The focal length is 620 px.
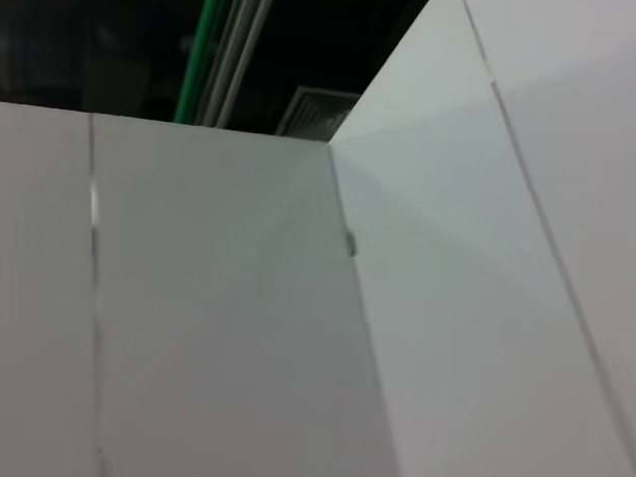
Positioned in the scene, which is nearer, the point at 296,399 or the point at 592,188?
the point at 592,188

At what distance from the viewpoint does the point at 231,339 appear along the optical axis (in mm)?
858

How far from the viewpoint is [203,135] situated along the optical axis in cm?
104.2

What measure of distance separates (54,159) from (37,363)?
308 mm

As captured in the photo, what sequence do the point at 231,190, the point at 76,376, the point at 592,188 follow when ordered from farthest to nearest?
1. the point at 231,190
2. the point at 76,376
3. the point at 592,188

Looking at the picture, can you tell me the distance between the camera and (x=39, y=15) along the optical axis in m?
3.068

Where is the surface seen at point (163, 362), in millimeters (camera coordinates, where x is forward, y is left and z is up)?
(799, 198, -160)

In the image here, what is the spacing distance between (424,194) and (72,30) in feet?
9.241

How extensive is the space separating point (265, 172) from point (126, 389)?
443 millimetres

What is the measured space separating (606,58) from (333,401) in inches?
21.68

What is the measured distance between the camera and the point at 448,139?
0.812 m

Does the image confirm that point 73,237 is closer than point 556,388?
No

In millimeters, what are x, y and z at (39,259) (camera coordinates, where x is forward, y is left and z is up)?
(804, 356, -27)

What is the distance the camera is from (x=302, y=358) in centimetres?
89.0

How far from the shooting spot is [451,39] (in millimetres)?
826

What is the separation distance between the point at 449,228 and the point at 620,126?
0.263 meters

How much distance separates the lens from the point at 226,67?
261.1 cm

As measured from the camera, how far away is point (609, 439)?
0.578 m

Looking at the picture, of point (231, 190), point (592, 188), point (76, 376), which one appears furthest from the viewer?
point (231, 190)

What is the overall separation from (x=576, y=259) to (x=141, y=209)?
0.595 metres

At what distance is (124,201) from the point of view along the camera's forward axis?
2.970 ft

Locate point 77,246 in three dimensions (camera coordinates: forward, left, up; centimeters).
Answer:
(83.8, 32.2, -1.0)

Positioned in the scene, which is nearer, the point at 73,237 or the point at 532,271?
the point at 532,271
